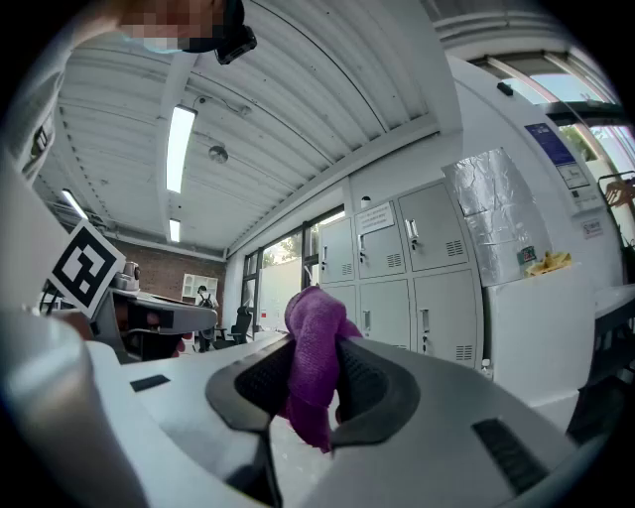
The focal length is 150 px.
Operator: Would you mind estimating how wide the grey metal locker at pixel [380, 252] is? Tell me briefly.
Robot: About 24.7 centimetres, judging by the image.
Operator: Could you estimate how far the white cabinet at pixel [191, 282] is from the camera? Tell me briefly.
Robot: The camera is 347.2 centimetres from the white cabinet at pixel [191, 282].
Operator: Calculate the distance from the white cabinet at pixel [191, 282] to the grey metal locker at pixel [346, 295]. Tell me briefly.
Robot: Approximately 453.3 centimetres.
